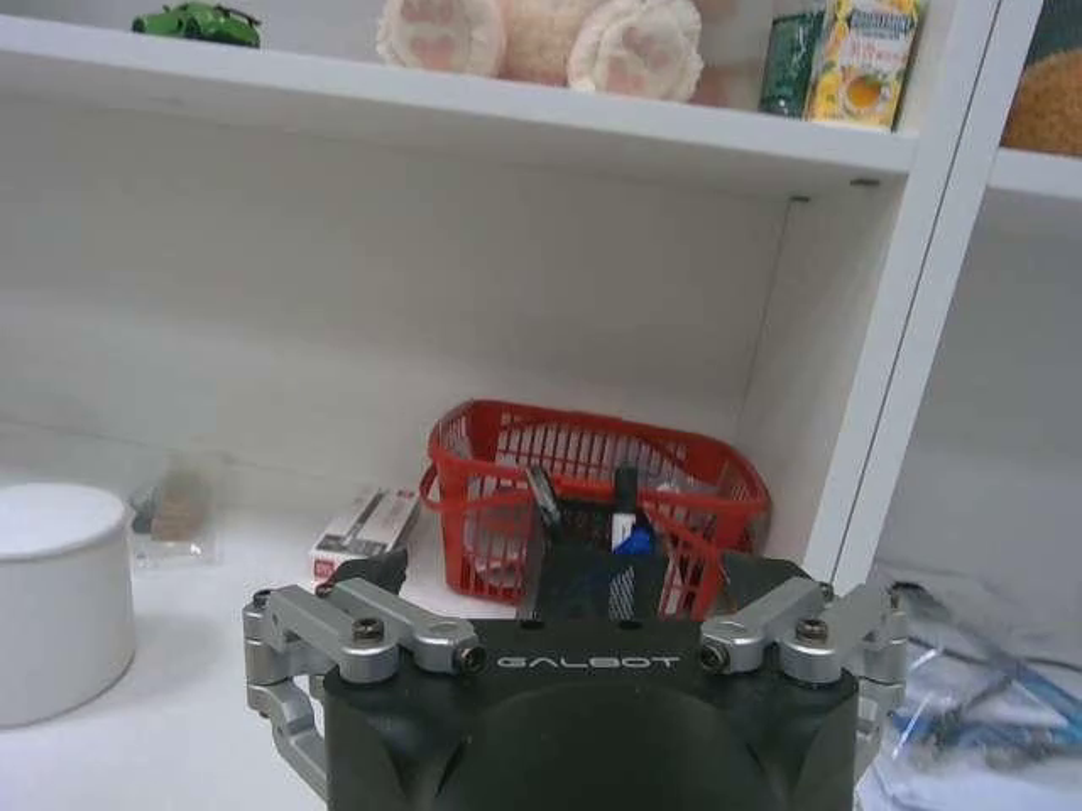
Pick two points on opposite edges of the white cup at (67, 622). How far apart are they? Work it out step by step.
Physical size: about 12.0 cm
Opposite edges: (67, 484), (67, 712)
Apparent size = 712 - 484 = 228 px
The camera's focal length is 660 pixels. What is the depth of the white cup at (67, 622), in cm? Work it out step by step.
Distance = focal length * physical size / apparent size = 660 * 12.0 / 228 = 34.7 cm
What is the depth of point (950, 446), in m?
0.591
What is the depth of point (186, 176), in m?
0.612
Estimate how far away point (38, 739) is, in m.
0.320
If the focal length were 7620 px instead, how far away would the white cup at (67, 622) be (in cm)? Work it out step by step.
Distance = focal length * physical size / apparent size = 7620 * 12.0 / 228 = 401.1 cm
